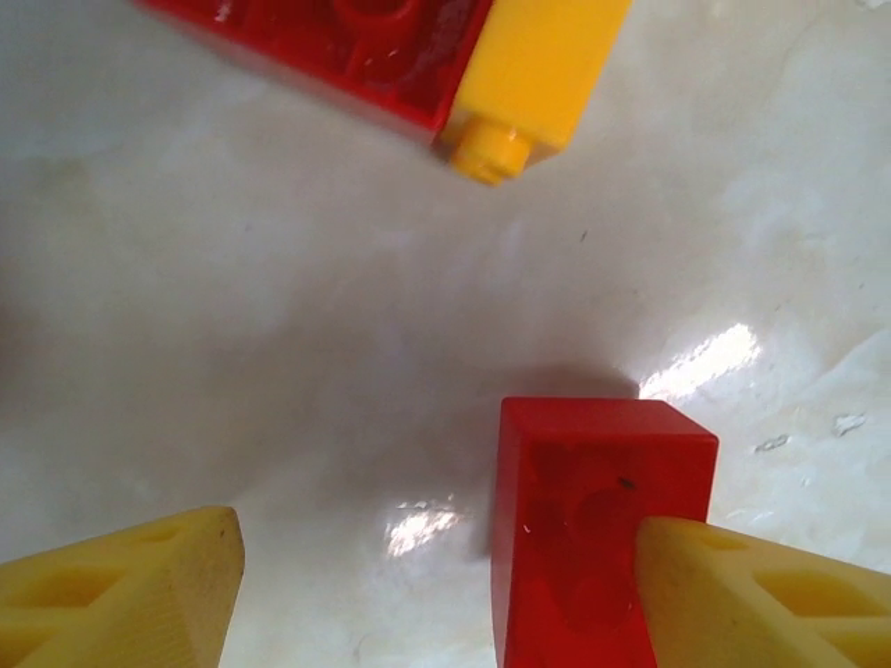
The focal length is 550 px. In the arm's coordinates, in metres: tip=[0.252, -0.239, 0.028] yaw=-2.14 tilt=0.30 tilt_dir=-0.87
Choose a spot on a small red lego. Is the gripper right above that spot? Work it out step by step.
Small red lego: at (599, 529)
Where the gripper would land: (433, 495)
Gap right in the picture ≈ 0.025 m
Gap up in the picture ≈ 0.004 m
Picture right, in the arm's axes = (cos(yaw), sin(yaw)) = (cos(-2.14), sin(-2.14)) = (-0.539, -0.842)
Picture up, in the arm's axes = (-sin(yaw), cos(yaw)) = (0.842, -0.539)
Move = gap right · picture right + gap up · picture up = 0.025 · (-0.539, -0.842) + 0.004 · (0.842, -0.539) = (-0.010, -0.023) m
Target = tip + move = (0.252, -0.239) + (-0.010, -0.023) = (0.242, -0.262) m
Distance to move = √((-0.010)² + (-0.023)²) = 0.025 m
Lined up (within 0.02 m)? 0.025 ≥ 0.02, so no
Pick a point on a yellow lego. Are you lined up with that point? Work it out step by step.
Yellow lego: at (538, 84)
Where the gripper would land: (433, 495)
Gap right in the picture ≈ 0.009 m
Gap up in the picture ≈ 0.069 m
Picture right, in the arm's axes = (cos(yaw), sin(yaw)) = (cos(-2.14), sin(-2.14)) = (-0.539, -0.842)
Picture up, in the arm's axes = (-sin(yaw), cos(yaw)) = (0.842, -0.539)
Move = gap right · picture right + gap up · picture up = 0.009 · (-0.539, -0.842) + 0.069 · (0.842, -0.539) = (0.053, -0.045) m
Target = tip + move = (0.252, -0.239) + (0.053, -0.045) = (0.305, -0.284) m
Distance to move = √(0.053² + (-0.045)²) = 0.070 m
Lined up (within 0.02 m)? 0.070 ≥ 0.02, so no
